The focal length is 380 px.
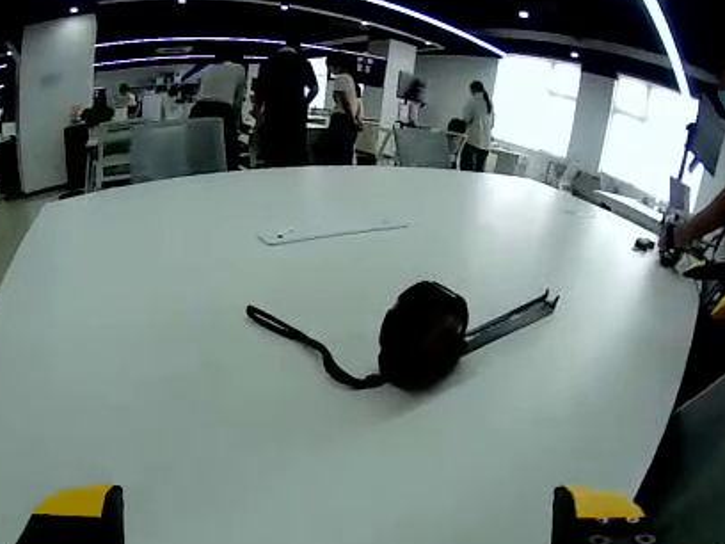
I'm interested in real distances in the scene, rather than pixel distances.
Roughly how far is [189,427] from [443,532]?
0.640 ft

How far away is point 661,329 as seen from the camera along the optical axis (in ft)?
1.605

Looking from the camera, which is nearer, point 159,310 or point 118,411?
point 118,411

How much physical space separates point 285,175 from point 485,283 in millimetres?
700

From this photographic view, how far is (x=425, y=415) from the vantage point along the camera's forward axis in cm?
28.6

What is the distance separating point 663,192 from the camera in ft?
13.041

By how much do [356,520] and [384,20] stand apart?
6.700 m

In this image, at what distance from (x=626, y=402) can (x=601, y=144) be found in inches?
230.23

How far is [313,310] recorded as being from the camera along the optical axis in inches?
16.11

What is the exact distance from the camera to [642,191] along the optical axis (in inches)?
166.98

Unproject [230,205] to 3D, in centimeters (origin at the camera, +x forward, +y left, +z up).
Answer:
(72.6, 26.8, 14.0)

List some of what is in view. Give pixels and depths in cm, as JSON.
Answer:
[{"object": "black tape measure", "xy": [425, 335], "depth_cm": 30.9}, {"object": "white table", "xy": [249, 477], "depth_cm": 21.3}]

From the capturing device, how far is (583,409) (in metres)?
0.305

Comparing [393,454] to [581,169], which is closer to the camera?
[393,454]

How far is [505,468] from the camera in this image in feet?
0.787

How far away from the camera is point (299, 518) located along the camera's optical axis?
7.52 inches

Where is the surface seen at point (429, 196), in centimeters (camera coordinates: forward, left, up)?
(99.2, -17.9, 20.6)

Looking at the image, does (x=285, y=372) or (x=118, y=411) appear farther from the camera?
(x=285, y=372)
